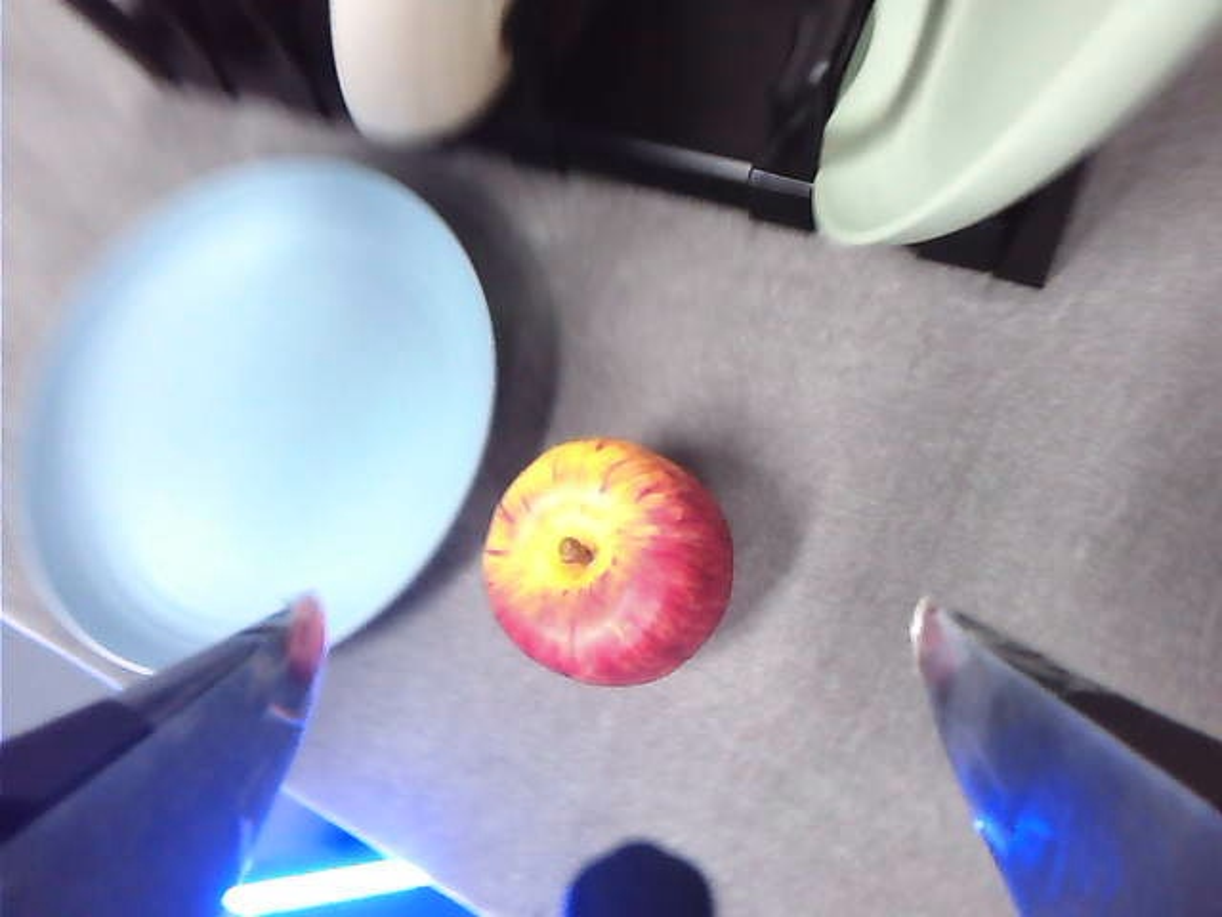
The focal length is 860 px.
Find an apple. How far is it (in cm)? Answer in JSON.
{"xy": [606, 562], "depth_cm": 22.6}
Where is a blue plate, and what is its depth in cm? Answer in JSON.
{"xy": [249, 404], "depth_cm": 34.2}
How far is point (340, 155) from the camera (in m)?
0.37
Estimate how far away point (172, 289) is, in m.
0.36
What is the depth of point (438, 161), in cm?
35.3
